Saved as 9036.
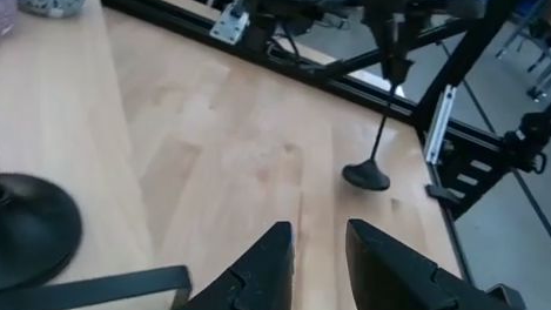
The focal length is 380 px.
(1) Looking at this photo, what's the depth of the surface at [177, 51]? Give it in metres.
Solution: I'd say 0.659m.
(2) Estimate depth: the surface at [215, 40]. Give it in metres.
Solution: I'd say 0.704m.
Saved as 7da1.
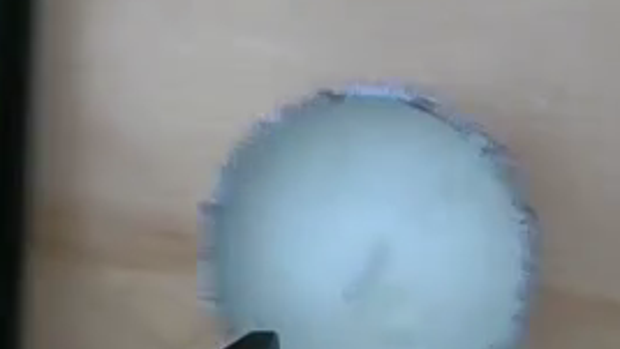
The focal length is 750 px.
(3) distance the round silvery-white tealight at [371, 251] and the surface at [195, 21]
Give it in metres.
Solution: Roughly 0.073m in a straight line.
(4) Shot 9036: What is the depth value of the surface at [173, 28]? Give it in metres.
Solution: It's roughly 0.701m from the lens.
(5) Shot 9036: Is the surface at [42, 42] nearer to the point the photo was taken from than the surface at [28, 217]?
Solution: Nope
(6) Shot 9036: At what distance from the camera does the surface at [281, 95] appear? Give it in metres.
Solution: That's 0.671m.
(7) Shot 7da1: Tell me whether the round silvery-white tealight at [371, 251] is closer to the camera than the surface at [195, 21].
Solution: Yep
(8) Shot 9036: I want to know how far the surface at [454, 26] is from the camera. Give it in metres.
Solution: The camera is 0.645m from the surface at [454, 26].
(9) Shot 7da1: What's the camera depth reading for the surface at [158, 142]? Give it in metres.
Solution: Roughly 0.177m from the viewpoint.
